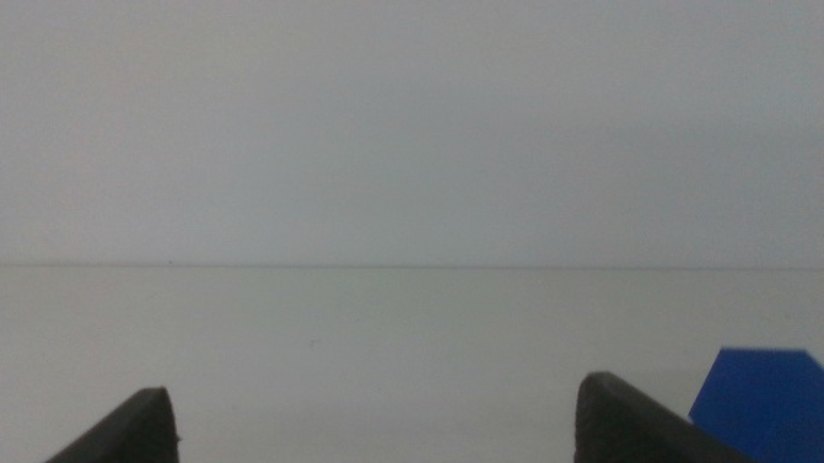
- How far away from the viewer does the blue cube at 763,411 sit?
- Approximately 13.1 inches.
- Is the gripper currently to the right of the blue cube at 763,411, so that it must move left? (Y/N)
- N
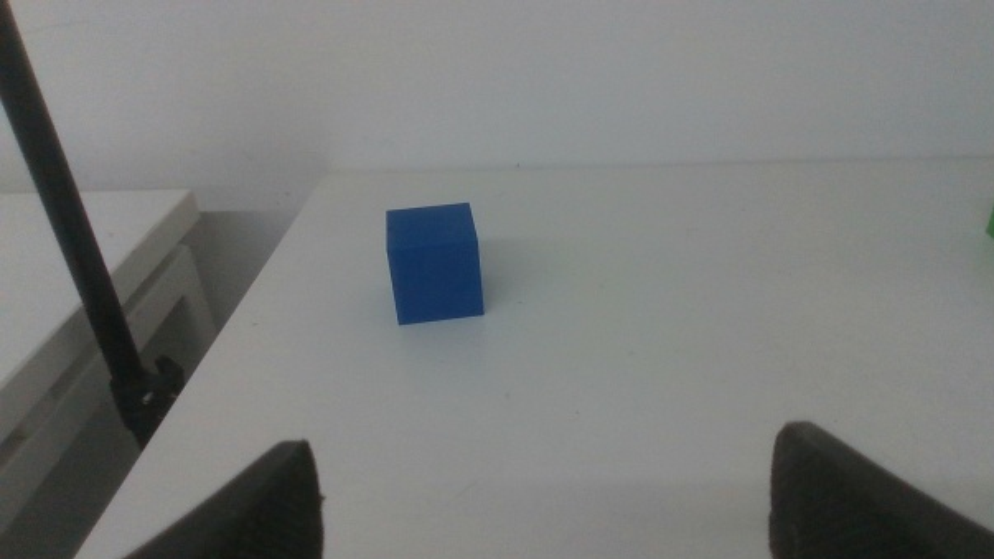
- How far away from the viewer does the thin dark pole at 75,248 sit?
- Approximately 17.4 inches.
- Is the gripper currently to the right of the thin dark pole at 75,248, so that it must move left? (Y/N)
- Y
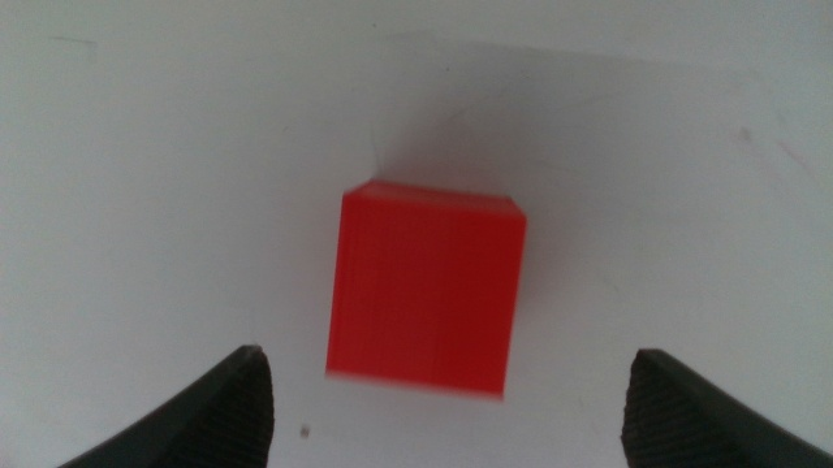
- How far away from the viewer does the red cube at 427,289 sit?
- Approximately 6.4 inches.
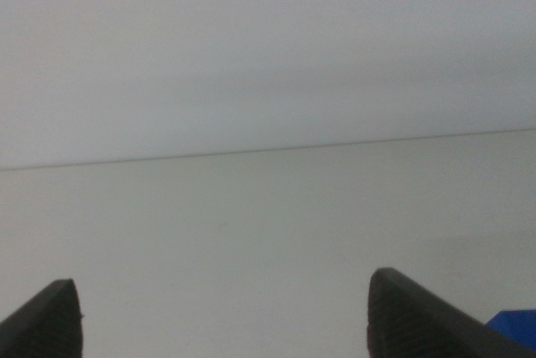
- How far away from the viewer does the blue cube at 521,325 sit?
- Approximately 14.5 inches.
